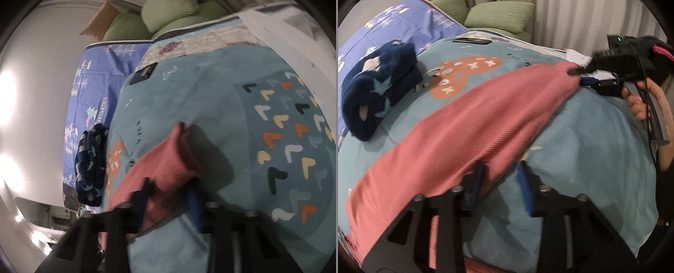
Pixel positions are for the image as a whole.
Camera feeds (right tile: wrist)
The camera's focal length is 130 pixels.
**What's the difference between how far the black phone near (472, 40) is and how far the pink ribbed knit garment near (468, 117) is from the camera?**
about 10.3in

**Identify the one closer to the camera: the teal fleece blanket near (579, 130) or the point at (529, 179).**
the point at (529, 179)

**Pick the nearer of the point at (573, 130) and the point at (509, 202).**
the point at (509, 202)

**Please tell me whether the point at (454, 180) or the point at (404, 81) is farther from the camera.**
the point at (404, 81)

